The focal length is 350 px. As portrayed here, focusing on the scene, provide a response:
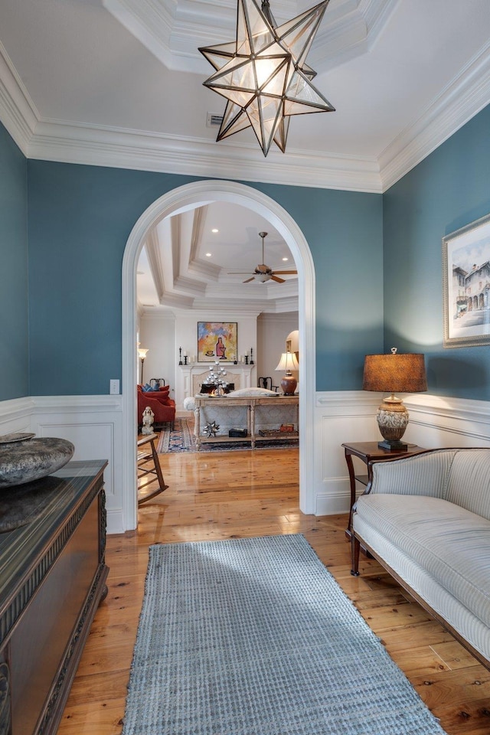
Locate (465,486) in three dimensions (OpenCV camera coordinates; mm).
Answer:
(1222, 661, 1962)

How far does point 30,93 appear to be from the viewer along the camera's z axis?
2350mm

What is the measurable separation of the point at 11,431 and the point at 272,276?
16.4ft

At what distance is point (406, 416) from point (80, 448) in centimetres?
246

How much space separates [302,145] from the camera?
291 centimetres

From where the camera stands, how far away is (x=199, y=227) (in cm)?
522

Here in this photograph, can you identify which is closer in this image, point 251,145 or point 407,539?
point 407,539

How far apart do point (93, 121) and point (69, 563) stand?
115 inches

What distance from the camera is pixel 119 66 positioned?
2.15m

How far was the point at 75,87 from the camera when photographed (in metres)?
2.31

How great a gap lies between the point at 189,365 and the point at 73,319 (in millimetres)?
6574

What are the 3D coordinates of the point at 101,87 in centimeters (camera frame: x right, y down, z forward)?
(-94, -183, 231)

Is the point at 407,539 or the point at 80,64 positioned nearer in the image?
the point at 407,539

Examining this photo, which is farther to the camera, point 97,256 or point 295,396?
point 295,396

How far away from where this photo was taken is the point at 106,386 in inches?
109

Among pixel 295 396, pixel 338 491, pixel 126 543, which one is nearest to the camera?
pixel 126 543

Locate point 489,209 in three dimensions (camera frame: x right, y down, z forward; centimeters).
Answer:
(148, -95, 213)

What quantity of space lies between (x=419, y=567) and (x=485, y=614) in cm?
34

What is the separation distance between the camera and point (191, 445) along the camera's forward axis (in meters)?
5.74

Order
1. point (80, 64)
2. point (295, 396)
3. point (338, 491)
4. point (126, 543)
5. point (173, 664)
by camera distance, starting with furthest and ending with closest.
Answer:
point (295, 396), point (338, 491), point (126, 543), point (80, 64), point (173, 664)

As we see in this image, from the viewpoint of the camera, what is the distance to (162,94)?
2.37 metres

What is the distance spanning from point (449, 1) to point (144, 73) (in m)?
1.70

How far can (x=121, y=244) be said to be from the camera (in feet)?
9.25
